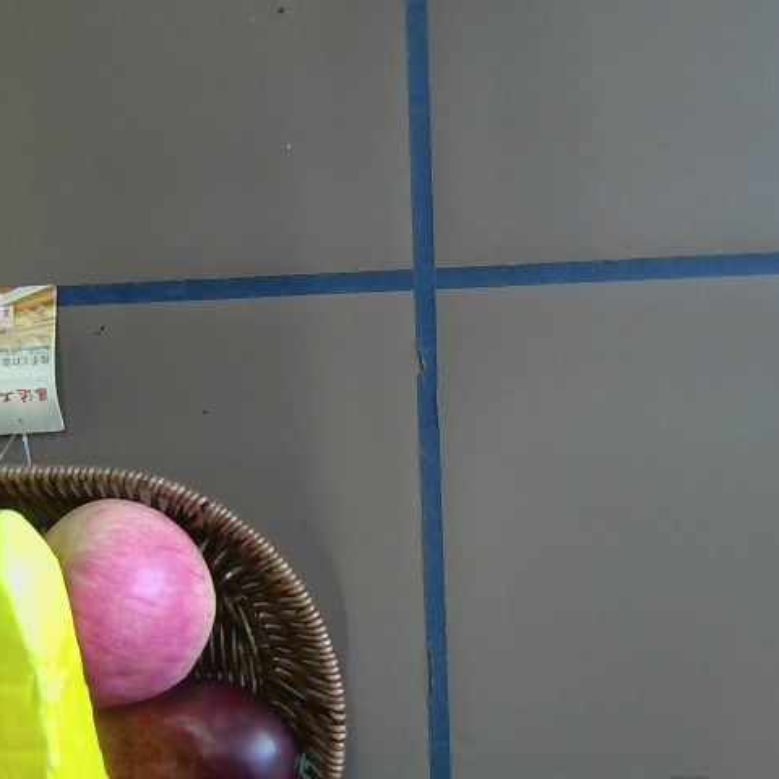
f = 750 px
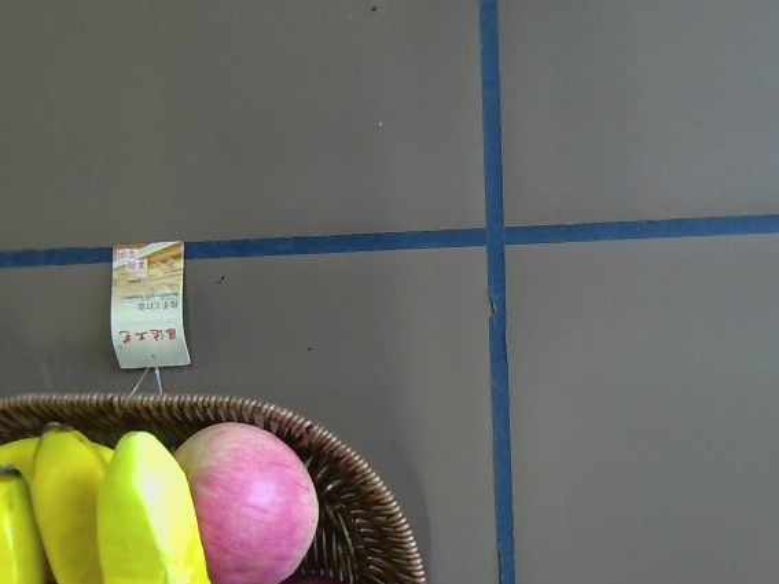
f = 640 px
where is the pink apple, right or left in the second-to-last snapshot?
Left
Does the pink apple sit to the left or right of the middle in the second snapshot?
Left
